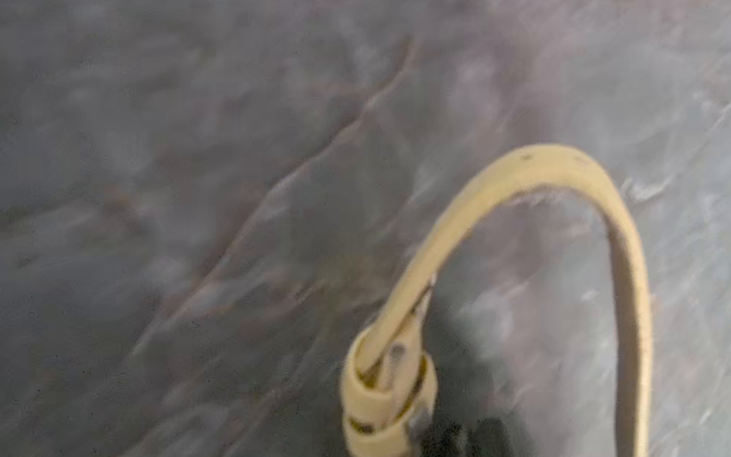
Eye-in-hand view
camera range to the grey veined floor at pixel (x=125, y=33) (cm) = 6.6
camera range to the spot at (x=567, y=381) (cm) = 10.8
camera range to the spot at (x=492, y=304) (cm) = 9.6
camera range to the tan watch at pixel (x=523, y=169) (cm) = 8.8
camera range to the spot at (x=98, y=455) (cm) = 7.9
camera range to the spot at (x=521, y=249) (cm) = 9.4
